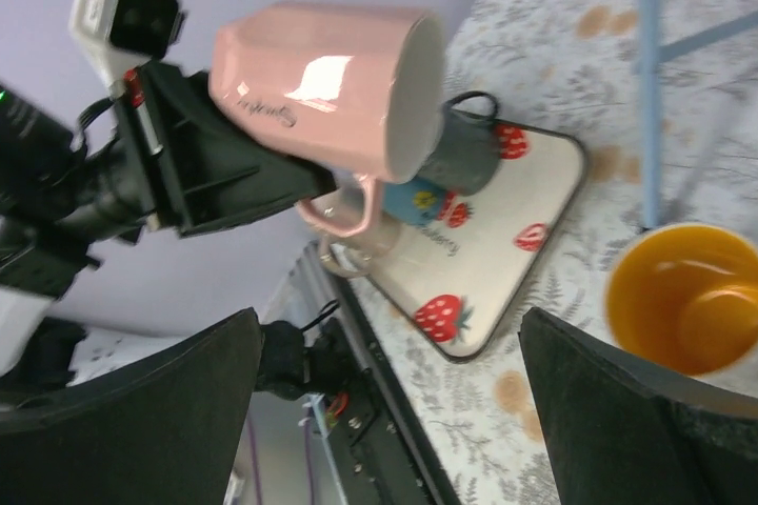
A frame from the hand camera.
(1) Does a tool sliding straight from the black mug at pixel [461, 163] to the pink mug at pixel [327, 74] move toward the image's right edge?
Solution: No.
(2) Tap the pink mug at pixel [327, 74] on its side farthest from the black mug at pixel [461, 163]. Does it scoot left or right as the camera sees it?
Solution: Right.
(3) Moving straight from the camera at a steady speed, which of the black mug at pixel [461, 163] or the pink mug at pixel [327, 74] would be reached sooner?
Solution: The pink mug.
